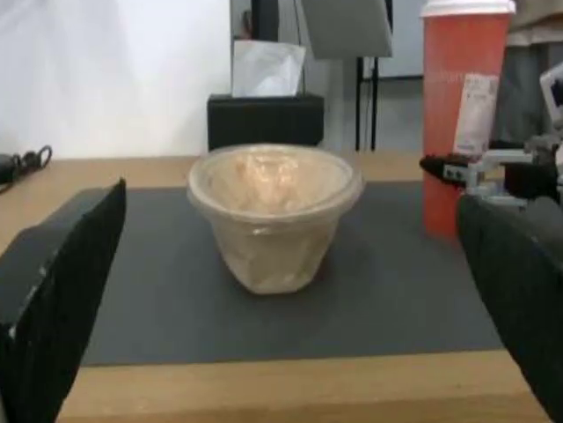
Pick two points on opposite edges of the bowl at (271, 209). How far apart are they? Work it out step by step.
Physical size ~ 13.9 cm
Edge pixels: (192, 165), (330, 243)
Size in the image = sqrt((330 - 192)**2 + (243 - 165)**2) = 159 px
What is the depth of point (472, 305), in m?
0.33
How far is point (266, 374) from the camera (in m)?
0.27
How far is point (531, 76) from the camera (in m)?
1.09
